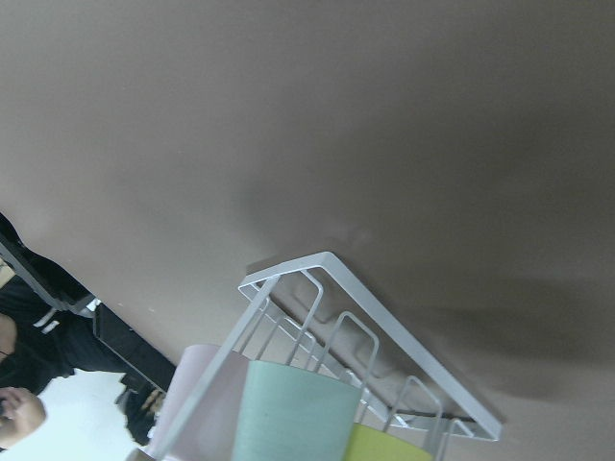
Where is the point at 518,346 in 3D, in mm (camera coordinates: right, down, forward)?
(137, 74, 291)

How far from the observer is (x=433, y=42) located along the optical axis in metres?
0.18

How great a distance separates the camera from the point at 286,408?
252 mm

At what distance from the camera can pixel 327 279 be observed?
0.35m

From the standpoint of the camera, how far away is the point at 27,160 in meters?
0.48

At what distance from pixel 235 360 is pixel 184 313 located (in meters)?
0.27

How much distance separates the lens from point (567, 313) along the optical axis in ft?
0.82

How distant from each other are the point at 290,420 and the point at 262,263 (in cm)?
15.8

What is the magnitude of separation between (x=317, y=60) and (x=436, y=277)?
151mm

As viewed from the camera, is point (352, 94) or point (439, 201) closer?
point (352, 94)

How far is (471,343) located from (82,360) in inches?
64.14

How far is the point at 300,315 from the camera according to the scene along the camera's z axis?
1.382 feet

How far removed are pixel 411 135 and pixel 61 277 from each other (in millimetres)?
747

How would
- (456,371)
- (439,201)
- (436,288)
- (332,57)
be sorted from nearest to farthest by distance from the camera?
(332,57) < (439,201) < (436,288) < (456,371)

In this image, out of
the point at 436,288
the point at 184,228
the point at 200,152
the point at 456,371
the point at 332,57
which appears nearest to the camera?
the point at 332,57

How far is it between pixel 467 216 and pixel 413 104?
0.07 m

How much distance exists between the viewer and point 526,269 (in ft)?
0.79

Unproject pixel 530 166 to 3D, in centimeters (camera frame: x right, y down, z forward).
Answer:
(9.8, -2.9, 19.6)

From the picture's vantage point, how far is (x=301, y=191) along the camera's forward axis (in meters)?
0.29

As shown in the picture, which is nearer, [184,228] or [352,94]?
[352,94]

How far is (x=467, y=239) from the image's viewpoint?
0.805ft

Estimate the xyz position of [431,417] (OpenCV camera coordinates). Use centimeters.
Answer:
(12.1, 18.1, 43.8)

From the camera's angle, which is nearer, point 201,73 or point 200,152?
point 201,73
